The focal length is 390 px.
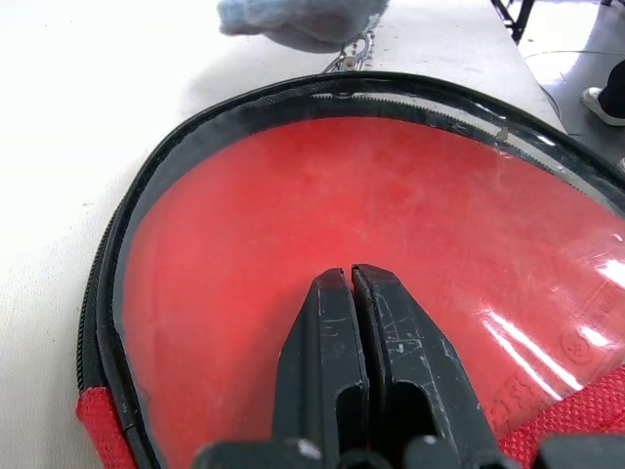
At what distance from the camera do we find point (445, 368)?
63 mm

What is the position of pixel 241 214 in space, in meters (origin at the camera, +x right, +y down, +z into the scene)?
(-0.024, -0.007, 0.126)

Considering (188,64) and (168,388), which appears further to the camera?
(188,64)

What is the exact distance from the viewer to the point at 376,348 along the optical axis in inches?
2.59

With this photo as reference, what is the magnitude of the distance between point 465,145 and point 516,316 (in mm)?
77

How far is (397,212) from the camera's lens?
13.5 cm

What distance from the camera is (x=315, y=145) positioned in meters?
0.150

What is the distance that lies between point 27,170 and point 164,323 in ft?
0.421

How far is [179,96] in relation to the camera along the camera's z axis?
0.212 meters

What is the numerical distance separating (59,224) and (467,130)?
0.560ft

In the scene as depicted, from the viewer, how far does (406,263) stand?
12.1cm

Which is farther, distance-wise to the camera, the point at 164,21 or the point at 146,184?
the point at 164,21

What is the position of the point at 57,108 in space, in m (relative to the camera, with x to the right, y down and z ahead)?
(-0.140, -0.069, 0.203)

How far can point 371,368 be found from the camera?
0.213ft

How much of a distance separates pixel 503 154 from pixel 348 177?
0.220ft

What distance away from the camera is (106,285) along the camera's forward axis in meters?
0.095

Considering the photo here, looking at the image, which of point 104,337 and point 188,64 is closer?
point 104,337
